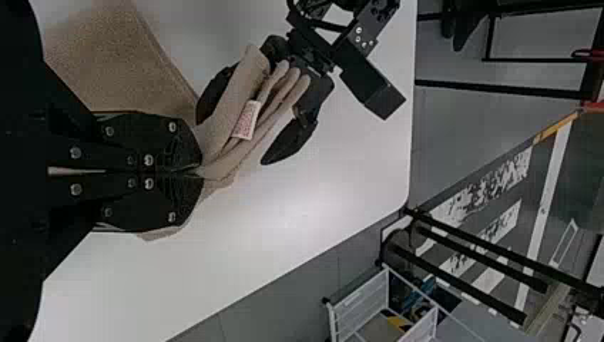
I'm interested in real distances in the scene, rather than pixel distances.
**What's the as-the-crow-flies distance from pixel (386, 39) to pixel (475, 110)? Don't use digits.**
Two hundred forty centimetres

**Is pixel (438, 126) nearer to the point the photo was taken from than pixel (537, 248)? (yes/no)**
Yes

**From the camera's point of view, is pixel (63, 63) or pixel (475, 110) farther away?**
Pixel (475, 110)

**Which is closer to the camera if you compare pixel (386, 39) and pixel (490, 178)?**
Pixel (386, 39)

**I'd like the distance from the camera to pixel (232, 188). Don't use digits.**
Forty-seven centimetres

